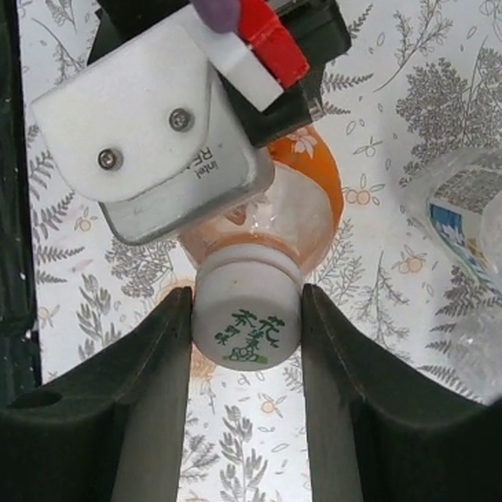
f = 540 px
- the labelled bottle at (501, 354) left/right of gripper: Right
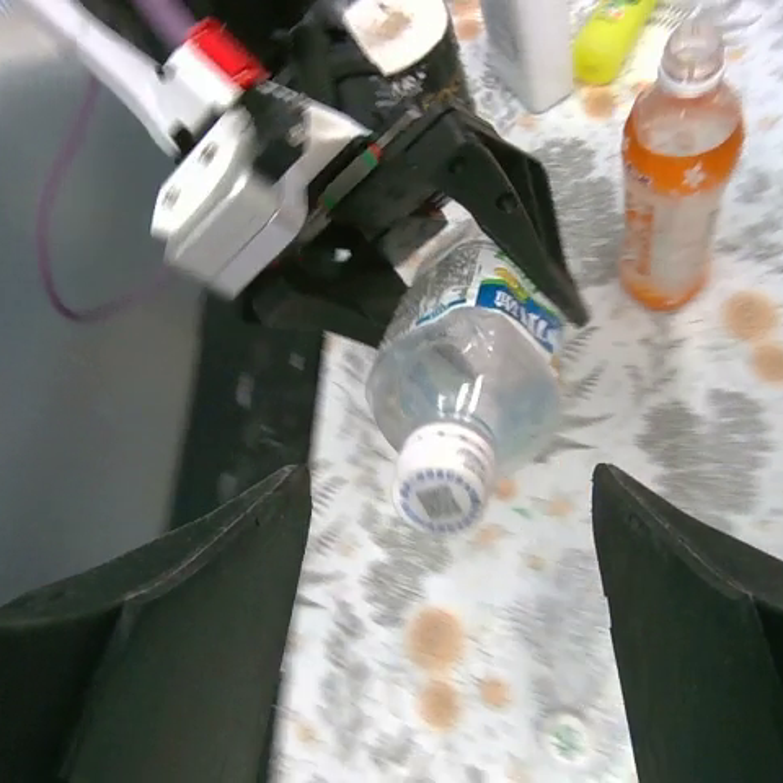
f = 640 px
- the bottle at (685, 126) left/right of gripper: Right
